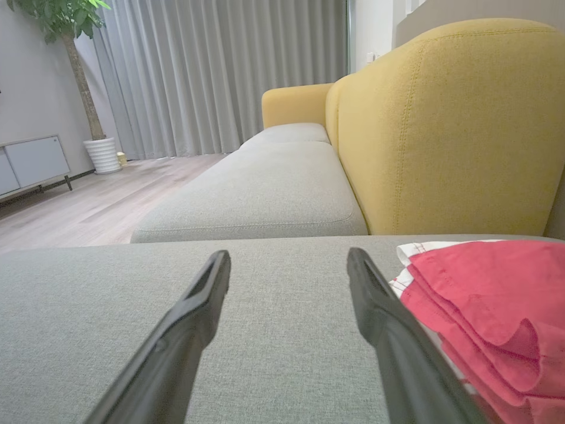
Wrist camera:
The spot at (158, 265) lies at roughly 396 millimeters from the camera.
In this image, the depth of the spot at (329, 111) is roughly 2033 millimeters.
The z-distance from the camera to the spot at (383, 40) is 1806 millimeters.
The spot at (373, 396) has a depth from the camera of 191 millimeters.
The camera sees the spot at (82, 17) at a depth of 2824 millimeters.
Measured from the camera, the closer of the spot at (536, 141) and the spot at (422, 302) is the spot at (422, 302).
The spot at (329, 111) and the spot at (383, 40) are 505 millimeters apart.
